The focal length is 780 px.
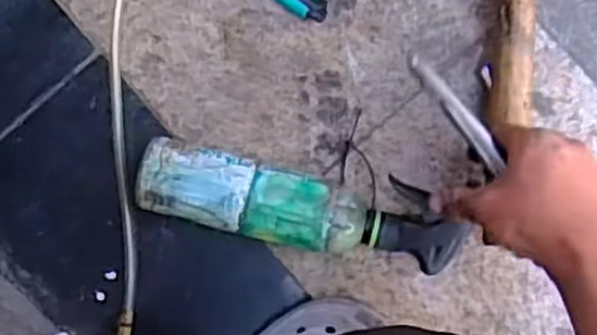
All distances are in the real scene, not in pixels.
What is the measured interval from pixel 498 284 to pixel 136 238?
309mm

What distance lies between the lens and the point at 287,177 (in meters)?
0.62

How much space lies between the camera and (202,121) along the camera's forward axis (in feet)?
2.24

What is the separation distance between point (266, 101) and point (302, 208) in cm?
11.5

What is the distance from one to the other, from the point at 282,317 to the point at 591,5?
0.37 m

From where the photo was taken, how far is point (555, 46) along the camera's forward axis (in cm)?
67.3

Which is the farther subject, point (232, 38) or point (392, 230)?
point (232, 38)

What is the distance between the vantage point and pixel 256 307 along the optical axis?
2.183 feet

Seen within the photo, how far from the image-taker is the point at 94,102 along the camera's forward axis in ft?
2.23

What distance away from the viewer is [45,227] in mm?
680

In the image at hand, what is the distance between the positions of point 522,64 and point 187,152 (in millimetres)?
277

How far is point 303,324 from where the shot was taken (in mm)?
614

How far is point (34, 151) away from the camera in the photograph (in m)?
0.68

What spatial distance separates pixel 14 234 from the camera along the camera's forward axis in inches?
26.83

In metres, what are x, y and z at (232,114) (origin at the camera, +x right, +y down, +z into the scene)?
(-0.059, -0.047, 0.682)

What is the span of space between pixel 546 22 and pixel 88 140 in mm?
405

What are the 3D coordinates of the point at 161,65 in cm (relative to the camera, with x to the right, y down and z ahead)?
(-12.3, -9.1, 68.9)

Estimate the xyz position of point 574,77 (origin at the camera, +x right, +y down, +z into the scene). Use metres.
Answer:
(0.229, -0.075, 0.670)
